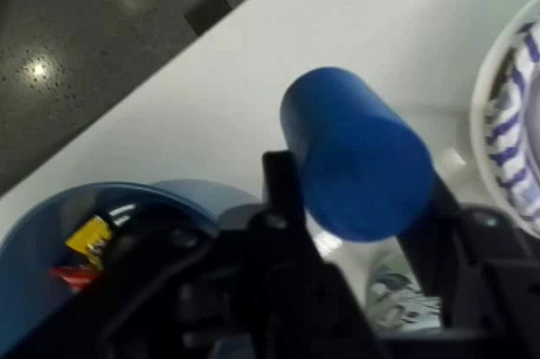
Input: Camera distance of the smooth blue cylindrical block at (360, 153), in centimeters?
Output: 14.5 cm.
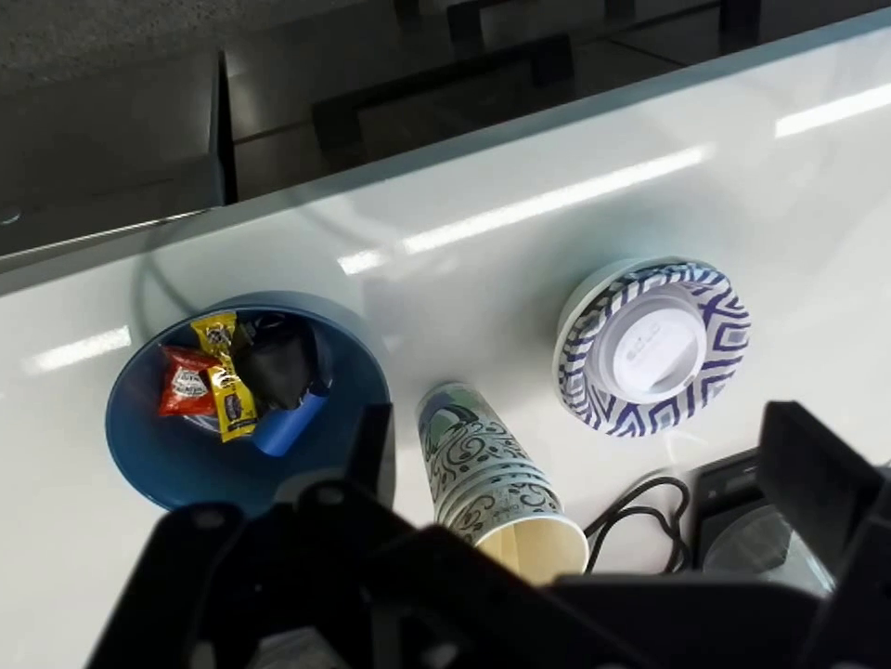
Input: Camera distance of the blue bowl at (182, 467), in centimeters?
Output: 47.4 cm.
